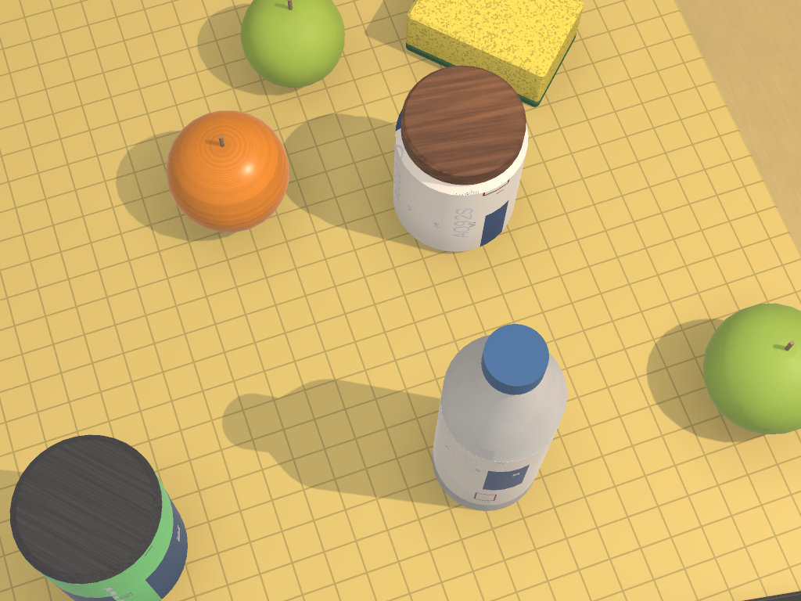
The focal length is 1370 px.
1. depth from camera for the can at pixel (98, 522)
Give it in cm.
66.6 centimeters.
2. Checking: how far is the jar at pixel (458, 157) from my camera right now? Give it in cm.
74.9 centimeters.
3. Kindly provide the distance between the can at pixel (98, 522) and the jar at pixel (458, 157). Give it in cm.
27.0 centimeters.
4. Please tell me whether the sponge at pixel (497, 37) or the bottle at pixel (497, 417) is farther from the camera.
The sponge.
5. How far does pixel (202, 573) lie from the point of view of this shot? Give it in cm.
76.8 centimeters.
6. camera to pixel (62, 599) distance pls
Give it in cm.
76.1 centimeters.
